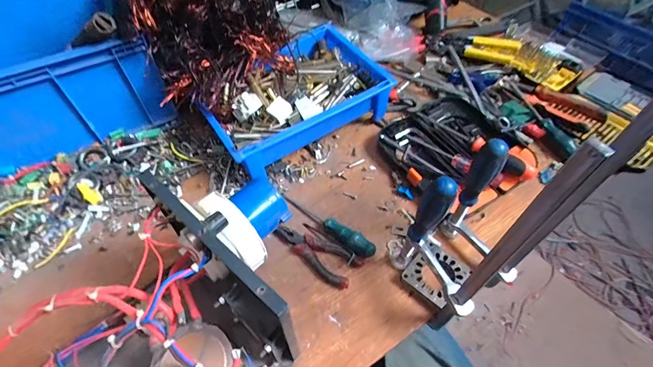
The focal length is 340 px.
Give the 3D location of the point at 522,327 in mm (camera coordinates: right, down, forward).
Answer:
(591, 433, 1024)

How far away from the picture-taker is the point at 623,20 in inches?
46.17

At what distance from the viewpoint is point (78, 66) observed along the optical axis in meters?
0.517

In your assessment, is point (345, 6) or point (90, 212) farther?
point (345, 6)

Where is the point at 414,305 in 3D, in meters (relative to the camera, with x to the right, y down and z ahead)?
(0.118, 0.163, 0.453)

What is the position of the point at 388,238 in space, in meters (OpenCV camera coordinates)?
(0.094, 0.084, 0.513)

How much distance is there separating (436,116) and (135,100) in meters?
0.549

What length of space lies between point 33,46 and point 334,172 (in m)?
0.763

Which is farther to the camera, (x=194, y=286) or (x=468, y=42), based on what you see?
(x=468, y=42)

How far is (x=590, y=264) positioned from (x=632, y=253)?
0.460ft

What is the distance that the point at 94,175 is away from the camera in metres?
0.576

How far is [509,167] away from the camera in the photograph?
0.522 metres

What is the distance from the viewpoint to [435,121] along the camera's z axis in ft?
2.026

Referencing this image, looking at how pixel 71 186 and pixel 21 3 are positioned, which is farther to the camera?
pixel 21 3

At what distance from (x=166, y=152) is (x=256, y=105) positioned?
18.6 centimetres

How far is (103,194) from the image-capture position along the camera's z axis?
1.840 feet

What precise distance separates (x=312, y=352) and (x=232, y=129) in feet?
1.208

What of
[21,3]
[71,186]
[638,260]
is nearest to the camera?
[71,186]

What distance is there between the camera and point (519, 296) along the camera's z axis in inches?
43.28

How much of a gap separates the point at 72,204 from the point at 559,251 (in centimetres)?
135.7

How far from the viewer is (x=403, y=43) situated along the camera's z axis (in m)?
0.796

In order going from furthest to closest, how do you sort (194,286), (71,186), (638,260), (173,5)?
(638,260)
(71,186)
(173,5)
(194,286)

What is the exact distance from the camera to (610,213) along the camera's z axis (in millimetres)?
1260
